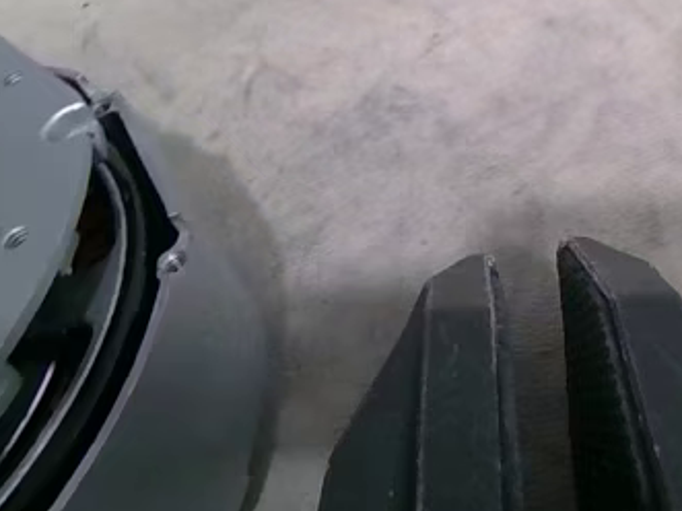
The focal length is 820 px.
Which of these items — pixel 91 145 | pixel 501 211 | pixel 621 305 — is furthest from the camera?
pixel 501 211

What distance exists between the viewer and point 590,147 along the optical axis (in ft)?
0.394

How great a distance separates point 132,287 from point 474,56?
7.5 centimetres

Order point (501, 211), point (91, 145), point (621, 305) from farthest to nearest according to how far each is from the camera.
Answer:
1. point (501, 211)
2. point (91, 145)
3. point (621, 305)

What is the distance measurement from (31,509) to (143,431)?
0.45 inches

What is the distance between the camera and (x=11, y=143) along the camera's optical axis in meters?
0.098

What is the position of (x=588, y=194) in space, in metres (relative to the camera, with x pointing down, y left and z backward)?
(-0.009, -0.036, -0.115)

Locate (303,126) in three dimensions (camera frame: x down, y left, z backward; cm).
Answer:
(-2.2, 0.6, -14.0)

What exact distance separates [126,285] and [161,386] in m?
0.011

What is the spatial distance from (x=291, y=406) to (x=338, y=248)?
0.083 ft

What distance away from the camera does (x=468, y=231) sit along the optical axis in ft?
0.383

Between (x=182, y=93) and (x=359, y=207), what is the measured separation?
0.166ft

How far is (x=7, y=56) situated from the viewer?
0.367ft

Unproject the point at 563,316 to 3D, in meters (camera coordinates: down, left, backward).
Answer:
(0.008, -0.028, -0.100)

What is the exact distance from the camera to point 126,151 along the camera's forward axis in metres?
0.105

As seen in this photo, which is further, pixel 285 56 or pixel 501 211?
pixel 285 56

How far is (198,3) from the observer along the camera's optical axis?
172 mm

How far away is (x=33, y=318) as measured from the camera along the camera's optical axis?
88 mm

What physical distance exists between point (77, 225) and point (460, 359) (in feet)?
0.157

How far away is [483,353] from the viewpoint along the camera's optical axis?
0.229 ft

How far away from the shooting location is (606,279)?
0.084m
